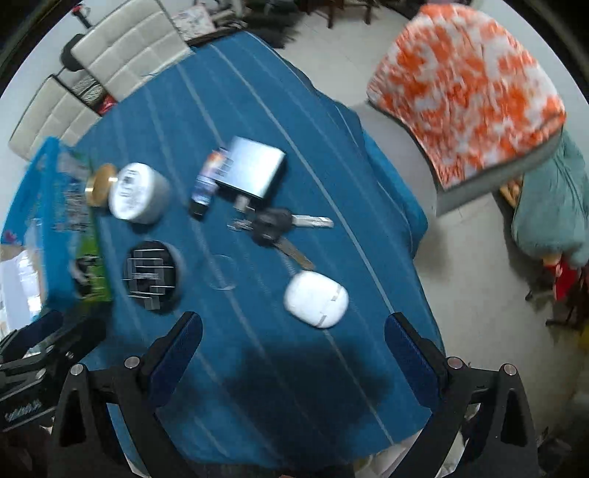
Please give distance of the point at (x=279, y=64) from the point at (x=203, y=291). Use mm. 340 millimetres.
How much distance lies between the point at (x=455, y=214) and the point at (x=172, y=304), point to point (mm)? 1305 millimetres.
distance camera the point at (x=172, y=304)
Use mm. 238 millimetres.
